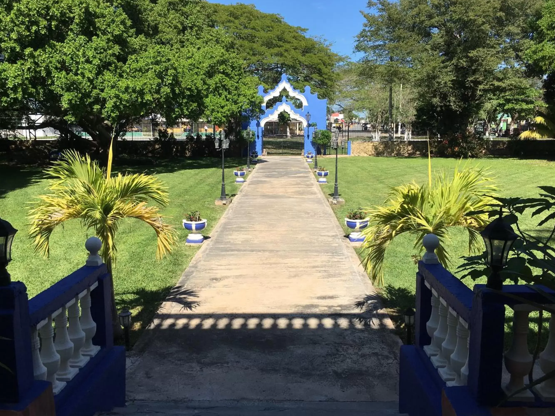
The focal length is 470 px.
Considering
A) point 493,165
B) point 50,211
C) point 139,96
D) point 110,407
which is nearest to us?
point 110,407

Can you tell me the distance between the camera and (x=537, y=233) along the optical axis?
430 inches

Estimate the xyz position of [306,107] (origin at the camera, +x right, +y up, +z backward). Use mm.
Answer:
(2293, 7837, -36597)

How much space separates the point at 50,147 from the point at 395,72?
76.3 ft

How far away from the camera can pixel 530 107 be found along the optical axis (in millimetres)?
29173

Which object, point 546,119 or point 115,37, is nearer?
point 115,37

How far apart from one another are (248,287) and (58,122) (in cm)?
2617

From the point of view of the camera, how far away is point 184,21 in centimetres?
2686

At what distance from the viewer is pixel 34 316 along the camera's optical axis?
9.04 feet

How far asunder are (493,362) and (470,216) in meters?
2.65

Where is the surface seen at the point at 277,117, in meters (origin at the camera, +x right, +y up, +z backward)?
(0.02, 7.30, -37.98)

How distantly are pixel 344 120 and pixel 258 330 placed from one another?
67821 millimetres

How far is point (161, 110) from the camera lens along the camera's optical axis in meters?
23.2

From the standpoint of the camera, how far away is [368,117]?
78689mm

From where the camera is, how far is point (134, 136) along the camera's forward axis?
53.6 m

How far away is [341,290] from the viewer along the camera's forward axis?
24.6 feet

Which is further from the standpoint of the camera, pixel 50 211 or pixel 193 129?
pixel 193 129

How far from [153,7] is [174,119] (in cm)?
648

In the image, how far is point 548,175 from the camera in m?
22.7

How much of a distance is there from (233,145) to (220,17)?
10616mm

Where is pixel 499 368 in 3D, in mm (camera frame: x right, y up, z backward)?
(1169, -843, -2491)

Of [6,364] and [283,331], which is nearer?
[6,364]

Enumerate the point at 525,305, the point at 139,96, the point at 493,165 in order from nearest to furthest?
the point at 525,305 < the point at 139,96 < the point at 493,165
